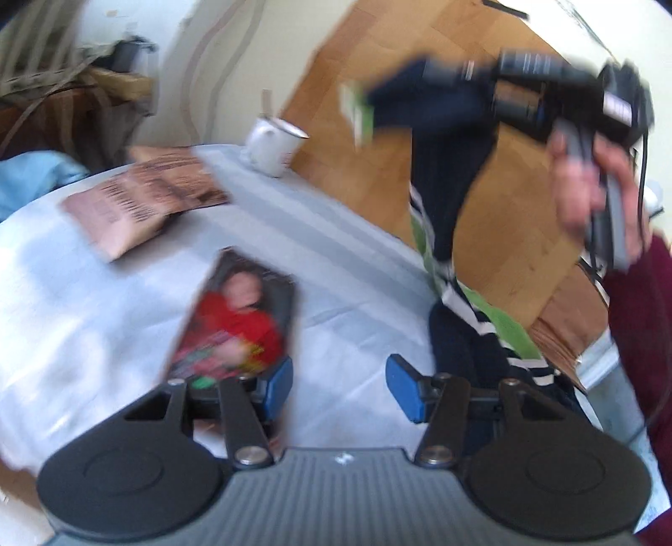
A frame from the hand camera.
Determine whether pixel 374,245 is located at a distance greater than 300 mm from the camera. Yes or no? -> Yes.
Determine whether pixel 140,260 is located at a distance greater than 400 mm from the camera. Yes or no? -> No.
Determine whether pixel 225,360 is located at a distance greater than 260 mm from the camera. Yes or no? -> No.
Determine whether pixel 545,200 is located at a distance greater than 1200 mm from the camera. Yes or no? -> No.
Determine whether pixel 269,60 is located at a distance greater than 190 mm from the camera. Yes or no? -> Yes.
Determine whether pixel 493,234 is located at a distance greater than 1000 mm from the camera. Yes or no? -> No.
